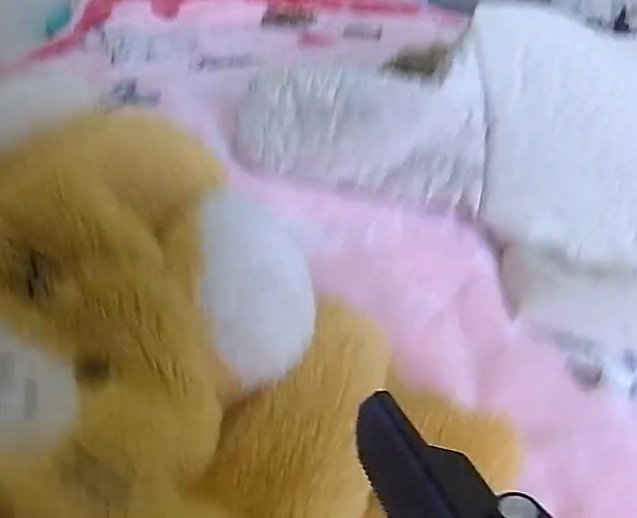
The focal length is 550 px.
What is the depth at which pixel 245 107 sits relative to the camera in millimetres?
591

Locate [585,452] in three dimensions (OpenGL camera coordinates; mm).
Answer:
(190, -126, -329)

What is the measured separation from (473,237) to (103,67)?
78.6 cm

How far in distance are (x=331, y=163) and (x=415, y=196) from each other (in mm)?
92

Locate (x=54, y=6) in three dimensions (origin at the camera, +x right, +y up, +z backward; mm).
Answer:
(-783, 804, -1454)

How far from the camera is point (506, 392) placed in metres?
0.379

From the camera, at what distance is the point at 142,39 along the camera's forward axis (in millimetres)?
1120

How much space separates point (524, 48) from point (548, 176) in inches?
5.18

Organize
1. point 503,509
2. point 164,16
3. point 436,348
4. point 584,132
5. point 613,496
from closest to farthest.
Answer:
point 503,509, point 613,496, point 436,348, point 584,132, point 164,16

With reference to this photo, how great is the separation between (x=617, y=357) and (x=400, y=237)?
0.769 feet

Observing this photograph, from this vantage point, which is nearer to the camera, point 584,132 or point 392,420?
point 392,420

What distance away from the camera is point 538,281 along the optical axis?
0.447m

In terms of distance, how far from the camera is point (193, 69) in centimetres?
93.2

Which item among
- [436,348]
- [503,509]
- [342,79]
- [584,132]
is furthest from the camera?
[342,79]

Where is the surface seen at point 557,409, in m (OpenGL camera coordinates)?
(0.179, -0.104, -0.364)

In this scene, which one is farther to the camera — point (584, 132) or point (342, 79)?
point (342, 79)

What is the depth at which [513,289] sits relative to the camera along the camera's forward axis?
0.460 meters

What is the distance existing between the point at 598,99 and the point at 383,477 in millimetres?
505

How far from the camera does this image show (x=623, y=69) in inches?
19.71

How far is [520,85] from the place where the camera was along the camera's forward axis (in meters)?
0.493

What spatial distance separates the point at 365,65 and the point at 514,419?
748mm

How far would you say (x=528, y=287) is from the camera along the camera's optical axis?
44.9 cm

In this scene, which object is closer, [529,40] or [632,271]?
[632,271]
